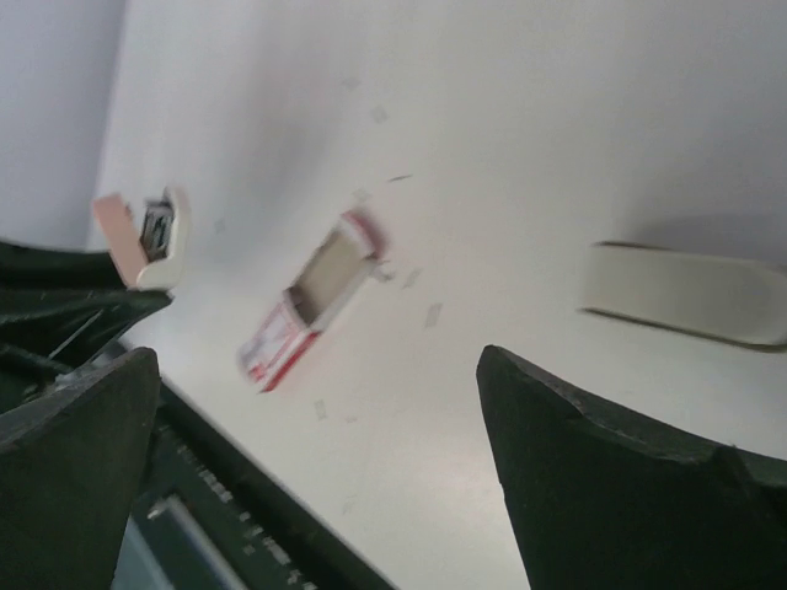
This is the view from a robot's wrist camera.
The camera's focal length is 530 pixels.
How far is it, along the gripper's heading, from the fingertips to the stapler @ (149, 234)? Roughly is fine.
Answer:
13cm
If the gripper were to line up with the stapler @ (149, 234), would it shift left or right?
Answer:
left
